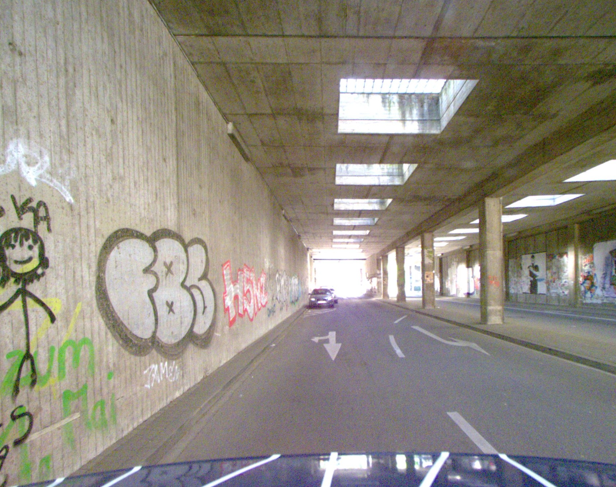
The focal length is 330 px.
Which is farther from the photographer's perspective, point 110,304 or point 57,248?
point 110,304

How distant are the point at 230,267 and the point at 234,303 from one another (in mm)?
797

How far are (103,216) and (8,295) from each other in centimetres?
118

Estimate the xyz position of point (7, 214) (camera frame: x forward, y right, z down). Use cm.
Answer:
(241, -199, -17)

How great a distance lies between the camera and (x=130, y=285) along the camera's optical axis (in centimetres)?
361

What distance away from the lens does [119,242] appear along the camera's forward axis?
11.6 feet

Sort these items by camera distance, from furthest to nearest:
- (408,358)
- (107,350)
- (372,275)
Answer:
(372,275) > (408,358) > (107,350)

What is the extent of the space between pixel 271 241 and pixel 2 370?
10.1 m

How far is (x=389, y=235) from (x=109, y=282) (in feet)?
65.0

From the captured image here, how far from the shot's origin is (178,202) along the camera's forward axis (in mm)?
4891

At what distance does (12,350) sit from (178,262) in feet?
8.24

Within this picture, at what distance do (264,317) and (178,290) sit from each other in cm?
587

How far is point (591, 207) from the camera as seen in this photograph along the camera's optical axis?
14521mm

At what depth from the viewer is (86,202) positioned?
312cm

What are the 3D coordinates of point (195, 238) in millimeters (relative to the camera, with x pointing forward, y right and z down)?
(5401, -1745, -46)

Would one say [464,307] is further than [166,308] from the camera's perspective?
Yes

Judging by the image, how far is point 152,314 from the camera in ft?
13.1

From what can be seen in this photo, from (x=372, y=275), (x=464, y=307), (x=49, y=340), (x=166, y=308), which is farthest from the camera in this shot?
(x=372, y=275)

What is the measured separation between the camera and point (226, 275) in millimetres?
6778

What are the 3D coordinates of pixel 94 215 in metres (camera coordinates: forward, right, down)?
(3.23, -1.93, -0.23)

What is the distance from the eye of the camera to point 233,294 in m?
7.16

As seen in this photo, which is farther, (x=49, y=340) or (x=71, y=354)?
(x=71, y=354)

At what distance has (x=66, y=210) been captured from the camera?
290cm
